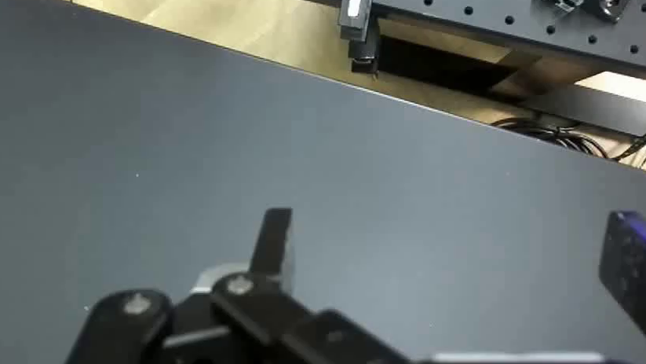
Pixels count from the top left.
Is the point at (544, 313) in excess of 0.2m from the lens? Yes.
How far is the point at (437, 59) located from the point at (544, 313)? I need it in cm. Approximately 81.4cm.
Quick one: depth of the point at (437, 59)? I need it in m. Approximately 1.157m.
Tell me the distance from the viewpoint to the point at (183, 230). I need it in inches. Approximately 17.8in.
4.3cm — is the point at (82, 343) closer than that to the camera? No.
